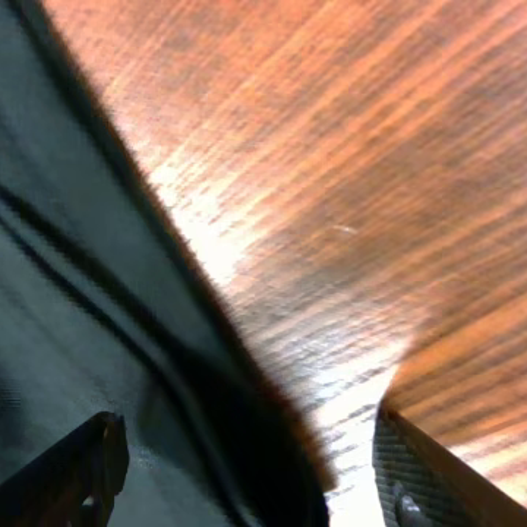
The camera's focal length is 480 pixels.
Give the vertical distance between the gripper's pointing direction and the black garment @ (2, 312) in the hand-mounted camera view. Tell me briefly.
0.6 inches up in the tool frame.
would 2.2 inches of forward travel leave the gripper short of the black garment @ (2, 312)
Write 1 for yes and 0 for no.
0
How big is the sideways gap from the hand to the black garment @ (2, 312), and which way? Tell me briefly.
From here, 2.3 inches left.
